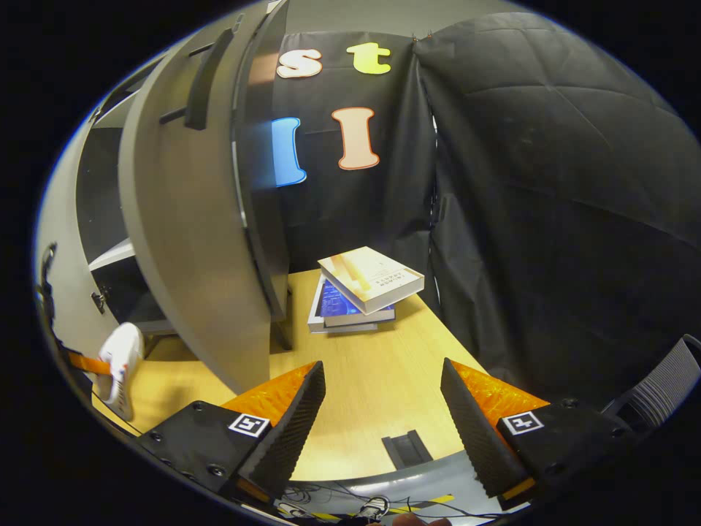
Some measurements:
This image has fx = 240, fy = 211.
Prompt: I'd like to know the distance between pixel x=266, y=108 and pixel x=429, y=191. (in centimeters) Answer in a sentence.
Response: The 3D distance between pixel x=266, y=108 and pixel x=429, y=191 comes to 73.3 centimetres.

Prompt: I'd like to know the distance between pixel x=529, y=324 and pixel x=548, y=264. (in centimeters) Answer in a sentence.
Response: The 3D distance between pixel x=529, y=324 and pixel x=548, y=264 comes to 24.5 centimetres.

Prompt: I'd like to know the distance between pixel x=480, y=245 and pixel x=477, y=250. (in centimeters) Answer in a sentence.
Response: The 3D distance between pixel x=480, y=245 and pixel x=477, y=250 comes to 3.1 centimetres.

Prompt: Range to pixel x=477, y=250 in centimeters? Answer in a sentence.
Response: The range from the camera to pixel x=477, y=250 is 78.3 centimetres.

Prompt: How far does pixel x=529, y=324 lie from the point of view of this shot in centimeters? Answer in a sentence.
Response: The z-distance from the camera to pixel x=529, y=324 is 56.2 centimetres.

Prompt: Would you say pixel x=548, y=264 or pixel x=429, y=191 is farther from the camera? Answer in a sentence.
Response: Between pixel x=548, y=264 and pixel x=429, y=191, the one lying at greater depth is pixel x=429, y=191.

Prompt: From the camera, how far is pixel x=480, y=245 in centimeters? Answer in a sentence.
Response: Pixel x=480, y=245 appears at a camera distance of 76.0 centimetres.

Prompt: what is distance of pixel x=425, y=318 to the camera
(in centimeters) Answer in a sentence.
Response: Along the camera's viewing axis, pixel x=425, y=318 is 53.0 centimetres out.

